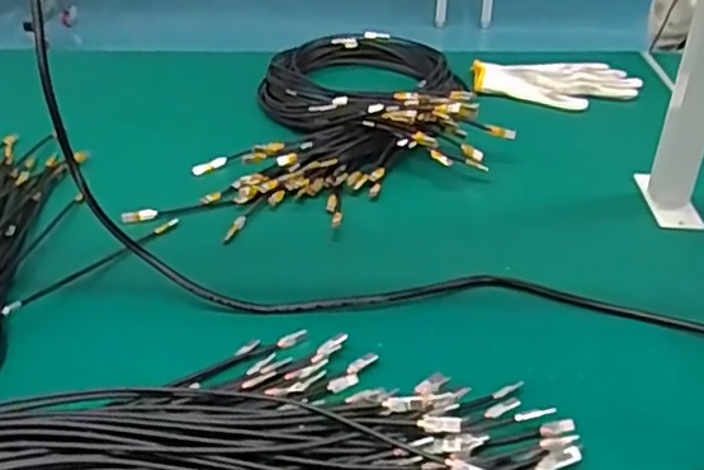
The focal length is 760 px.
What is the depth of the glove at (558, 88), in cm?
94.2
